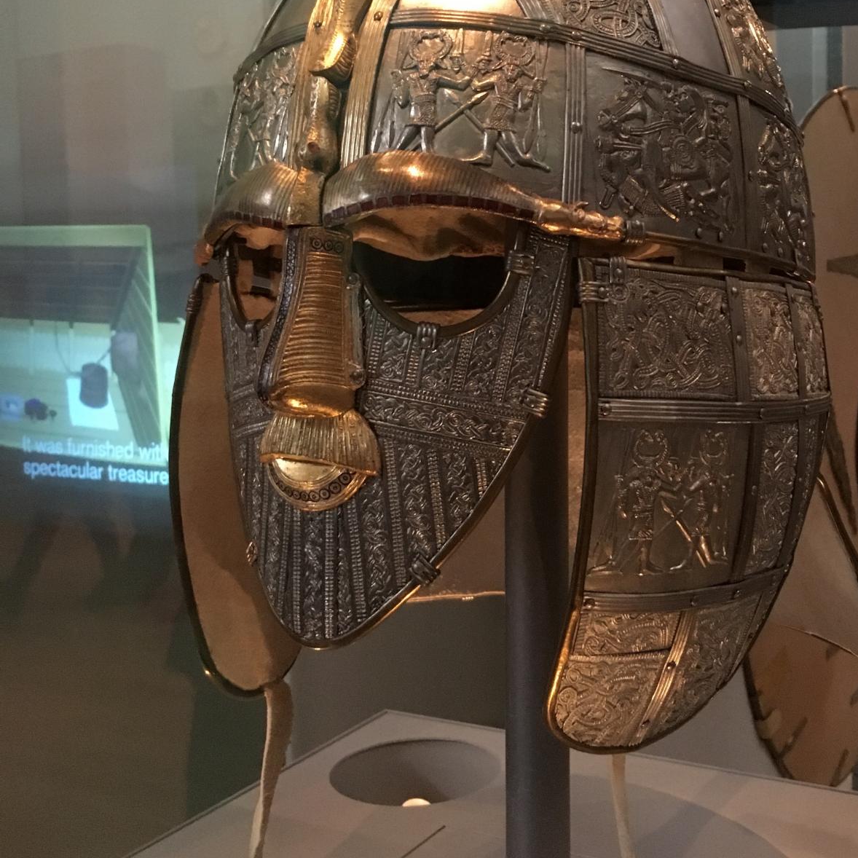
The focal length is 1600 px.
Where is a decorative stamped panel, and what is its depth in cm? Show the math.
Pixel: (473, 101)
Edges: (381, 71), (561, 128)
Apparent size = sqrt((561 - 381)^2 + (128 - 71)^2) = 189 px
True size ≈ 6.8 cm
Depth = focal length * true size / apparent size = 1600 * 6.8 / 189 = 57.6 cm
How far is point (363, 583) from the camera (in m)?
0.583
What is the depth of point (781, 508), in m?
0.619
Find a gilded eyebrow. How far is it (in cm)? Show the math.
Pixel: (266, 202)
Edges: (209, 218), (319, 187)
Apparent size = sqrt((319 - 209)^2 + (218 - 187)^2) = 114 px
True size ≈ 4.1 cm
Depth = focal length * true size / apparent size = 1600 * 4.1 / 114 = 57.5 cm
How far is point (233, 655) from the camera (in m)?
0.682
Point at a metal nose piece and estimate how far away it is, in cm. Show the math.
Pixel: (315, 328)
Edges: (309, 412), (321, 228)
Apparent size = sqrt((321 - 309)^2 + (412 - 228)^2) = 184 px
True size ≈ 6.6 cm
Depth = focal length * true size / apparent size = 1600 * 6.6 / 184 = 57.4 cm
